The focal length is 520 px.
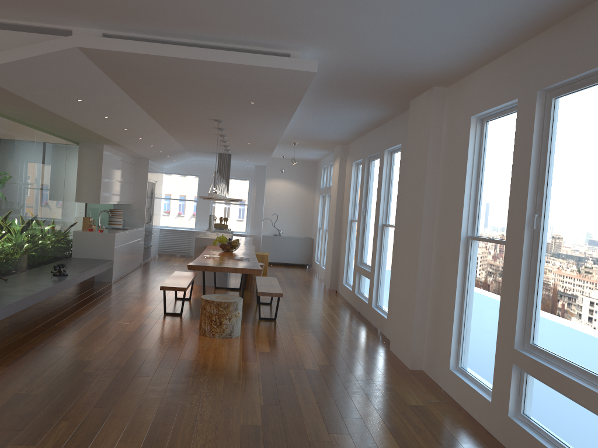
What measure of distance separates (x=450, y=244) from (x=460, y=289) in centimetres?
42

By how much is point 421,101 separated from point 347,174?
420 cm

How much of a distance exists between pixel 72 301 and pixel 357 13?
216 inches

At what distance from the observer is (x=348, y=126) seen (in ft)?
24.6

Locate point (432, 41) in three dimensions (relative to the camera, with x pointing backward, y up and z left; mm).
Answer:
(-3655, 1288, -942)

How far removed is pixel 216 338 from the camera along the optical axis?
219 inches

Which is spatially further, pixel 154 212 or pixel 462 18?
pixel 154 212

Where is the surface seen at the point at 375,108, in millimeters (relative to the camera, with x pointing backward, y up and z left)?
(-6086, 1362, -896)

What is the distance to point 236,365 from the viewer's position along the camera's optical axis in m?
4.68

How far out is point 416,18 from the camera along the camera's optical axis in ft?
10.7

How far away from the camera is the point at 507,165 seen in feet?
12.7

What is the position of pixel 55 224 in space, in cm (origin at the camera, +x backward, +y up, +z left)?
(-771, -1, 363)

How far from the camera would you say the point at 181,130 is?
7.98 meters

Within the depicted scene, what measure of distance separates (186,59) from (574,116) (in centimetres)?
271

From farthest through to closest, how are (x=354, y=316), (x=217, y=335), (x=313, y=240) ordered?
(x=313, y=240) → (x=354, y=316) → (x=217, y=335)

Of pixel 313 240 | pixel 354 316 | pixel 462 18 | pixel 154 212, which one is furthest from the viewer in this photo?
pixel 313 240

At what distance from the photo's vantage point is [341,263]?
936 centimetres

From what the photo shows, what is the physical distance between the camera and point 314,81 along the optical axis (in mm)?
5061

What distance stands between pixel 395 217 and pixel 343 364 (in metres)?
2.05

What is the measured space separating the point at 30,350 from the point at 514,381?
13.2 ft

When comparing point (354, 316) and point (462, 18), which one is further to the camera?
point (354, 316)

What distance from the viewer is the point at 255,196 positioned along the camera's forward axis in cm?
1380

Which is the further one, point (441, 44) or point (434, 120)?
point (434, 120)
